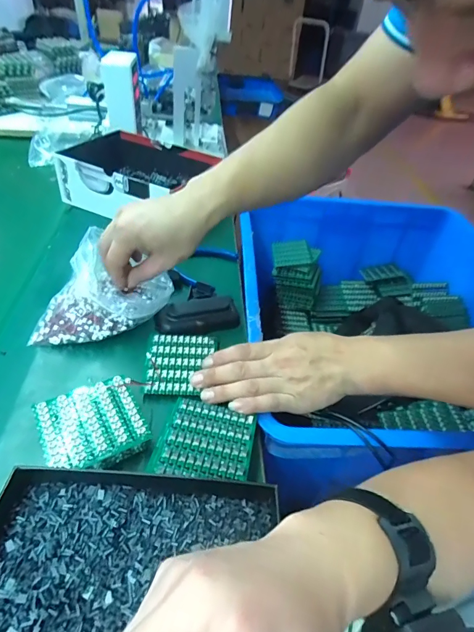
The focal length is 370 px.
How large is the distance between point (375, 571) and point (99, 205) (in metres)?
0.67

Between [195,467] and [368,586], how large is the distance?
0.17 meters

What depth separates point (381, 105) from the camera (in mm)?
417

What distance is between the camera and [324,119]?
48.0 centimetres

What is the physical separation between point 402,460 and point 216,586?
0.974 ft

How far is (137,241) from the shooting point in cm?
40.1

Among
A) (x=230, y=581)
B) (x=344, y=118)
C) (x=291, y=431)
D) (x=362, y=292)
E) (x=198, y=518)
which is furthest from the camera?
(x=362, y=292)

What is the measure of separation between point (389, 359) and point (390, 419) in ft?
0.62

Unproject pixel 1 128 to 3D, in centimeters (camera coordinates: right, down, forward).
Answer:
(-62.7, -50.0, 99.7)

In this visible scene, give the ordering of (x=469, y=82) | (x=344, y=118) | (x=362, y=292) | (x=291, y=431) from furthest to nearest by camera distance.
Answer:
(x=362, y=292) → (x=344, y=118) → (x=291, y=431) → (x=469, y=82)

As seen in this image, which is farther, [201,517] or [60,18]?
[60,18]

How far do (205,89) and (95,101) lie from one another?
0.865 feet

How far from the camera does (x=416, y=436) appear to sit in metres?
0.39

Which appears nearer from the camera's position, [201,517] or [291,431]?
[201,517]

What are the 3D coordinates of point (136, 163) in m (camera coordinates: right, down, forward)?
(-0.220, -0.334, 0.822)

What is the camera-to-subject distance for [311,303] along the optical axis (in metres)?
0.85

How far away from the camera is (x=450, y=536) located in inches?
11.15

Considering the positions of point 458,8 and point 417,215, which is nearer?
point 458,8

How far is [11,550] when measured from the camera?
23.0cm

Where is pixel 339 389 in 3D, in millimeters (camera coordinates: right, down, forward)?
(111, 80, 407)

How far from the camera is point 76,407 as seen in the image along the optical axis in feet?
1.18

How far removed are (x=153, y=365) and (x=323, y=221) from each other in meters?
0.57

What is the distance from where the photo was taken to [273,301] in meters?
0.96
